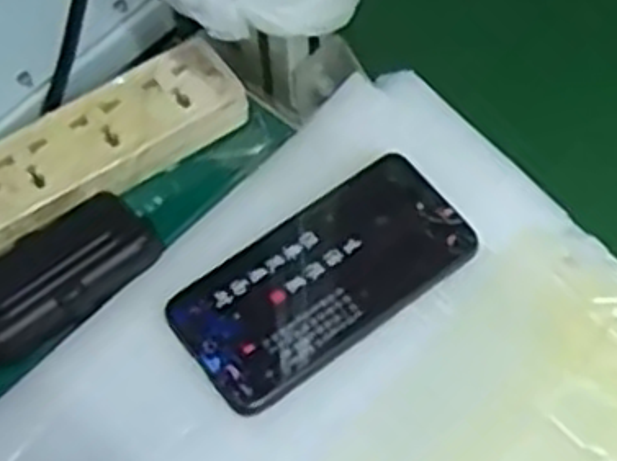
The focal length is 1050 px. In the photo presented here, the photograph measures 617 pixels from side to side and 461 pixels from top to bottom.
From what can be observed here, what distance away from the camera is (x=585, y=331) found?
1.736 ft

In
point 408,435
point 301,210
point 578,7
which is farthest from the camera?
point 578,7

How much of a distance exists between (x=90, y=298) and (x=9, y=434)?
0.078 metres

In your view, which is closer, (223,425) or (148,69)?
(223,425)

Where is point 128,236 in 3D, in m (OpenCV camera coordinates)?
(-0.094, 0.003, 0.550)

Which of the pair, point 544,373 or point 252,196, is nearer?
point 544,373

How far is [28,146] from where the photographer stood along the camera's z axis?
1.886ft

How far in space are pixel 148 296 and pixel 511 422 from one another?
7.71 inches

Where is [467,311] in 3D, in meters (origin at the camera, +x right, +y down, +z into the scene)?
(0.082, 0.042, 0.536)

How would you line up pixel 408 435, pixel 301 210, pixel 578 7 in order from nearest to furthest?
pixel 408 435
pixel 301 210
pixel 578 7

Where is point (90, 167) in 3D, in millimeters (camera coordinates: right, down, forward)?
(-117, -34, 567)

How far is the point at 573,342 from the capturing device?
1.727 ft

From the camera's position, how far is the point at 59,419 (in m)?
0.518

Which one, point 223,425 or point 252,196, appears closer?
point 223,425

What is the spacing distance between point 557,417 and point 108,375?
0.732 feet

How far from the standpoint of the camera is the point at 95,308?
0.546 meters

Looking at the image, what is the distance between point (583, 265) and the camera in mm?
551

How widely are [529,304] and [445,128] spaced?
0.113 meters

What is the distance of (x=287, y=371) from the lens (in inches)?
20.47

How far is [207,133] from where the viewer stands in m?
0.591

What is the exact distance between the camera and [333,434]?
0.512 meters

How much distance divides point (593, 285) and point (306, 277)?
15.0 centimetres

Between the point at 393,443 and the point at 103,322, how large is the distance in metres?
0.161
